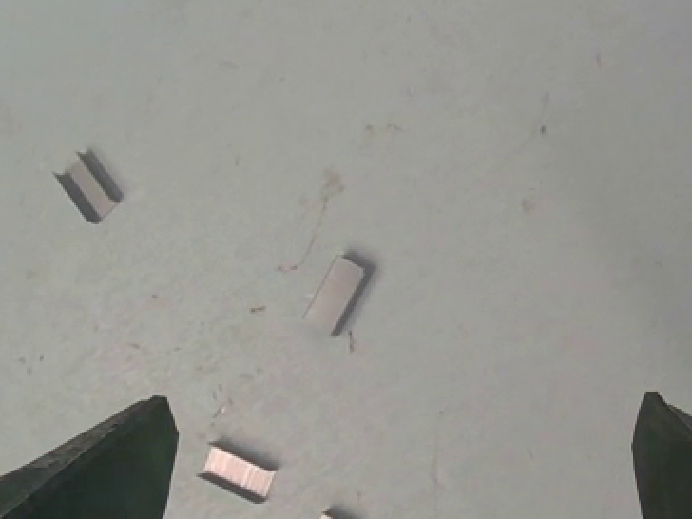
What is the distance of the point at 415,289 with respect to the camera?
0.284 metres

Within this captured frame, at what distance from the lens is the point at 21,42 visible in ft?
1.149

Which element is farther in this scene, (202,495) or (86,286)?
(86,286)

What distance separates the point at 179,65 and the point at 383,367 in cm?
14.1

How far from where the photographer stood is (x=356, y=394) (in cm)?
28.5

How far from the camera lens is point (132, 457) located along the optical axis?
126 millimetres

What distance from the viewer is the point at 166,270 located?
0.315 metres

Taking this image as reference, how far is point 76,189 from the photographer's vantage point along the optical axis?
0.330m

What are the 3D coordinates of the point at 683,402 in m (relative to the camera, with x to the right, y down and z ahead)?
(0.108, 0.045, 0.251)

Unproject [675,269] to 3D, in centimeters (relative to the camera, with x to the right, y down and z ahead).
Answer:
(10.7, 0.3, 25.8)

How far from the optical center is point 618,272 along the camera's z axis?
263mm

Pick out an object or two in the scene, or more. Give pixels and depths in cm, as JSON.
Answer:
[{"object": "staples", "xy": [335, 291], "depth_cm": 28.9}]

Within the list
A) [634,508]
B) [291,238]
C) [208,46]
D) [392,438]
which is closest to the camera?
[634,508]

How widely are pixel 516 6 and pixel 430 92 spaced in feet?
0.136

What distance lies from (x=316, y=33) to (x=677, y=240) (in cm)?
14.9

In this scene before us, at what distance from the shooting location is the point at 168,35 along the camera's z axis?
329 mm

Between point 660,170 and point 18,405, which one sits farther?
point 18,405

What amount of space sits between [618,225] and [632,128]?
0.108ft
